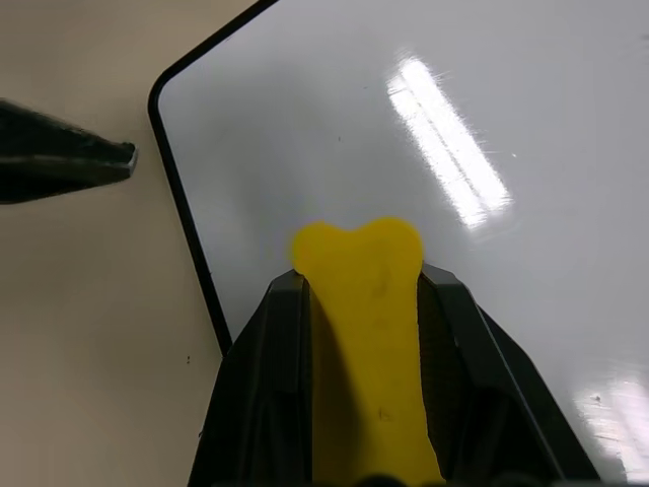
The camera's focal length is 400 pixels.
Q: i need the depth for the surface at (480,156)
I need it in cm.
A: 10.5 cm
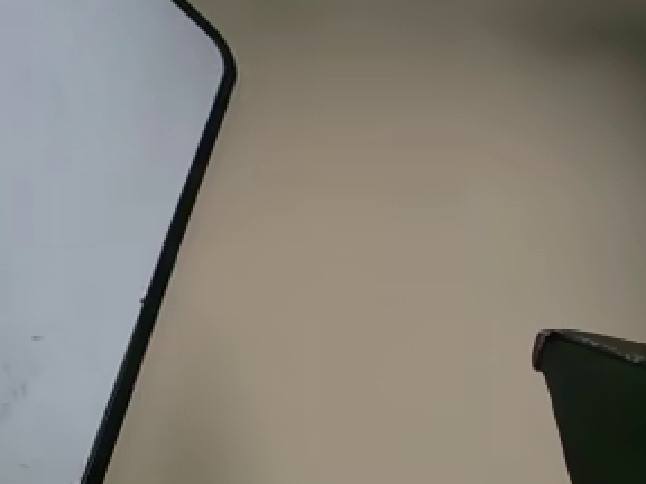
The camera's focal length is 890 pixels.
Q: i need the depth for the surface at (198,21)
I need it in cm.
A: 26.2 cm
